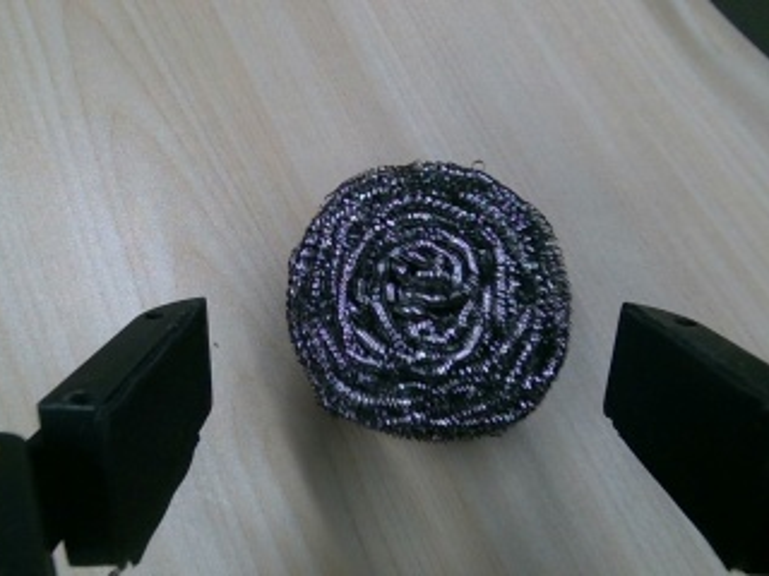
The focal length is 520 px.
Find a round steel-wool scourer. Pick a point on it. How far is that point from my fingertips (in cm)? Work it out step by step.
Where the fingertips would meet: at (398, 318), depth ≈ 11.2 cm
Round steel-wool scourer: at (431, 286), depth ≈ 9.8 cm
Forward = object depth - fingertip depth = 9.8 - 11.2 = -1.4 cm
Right of the fingertips ≈ 0.5 cm
Down from the fingertips ≈ -0.7 cm
Total distance = √(forward² + right² + down²) = √((-1.4)² + 0.5² + (-0.7)²) = 1.6 cm
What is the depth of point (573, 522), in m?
0.128
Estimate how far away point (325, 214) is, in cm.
10.5
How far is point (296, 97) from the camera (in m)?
0.146
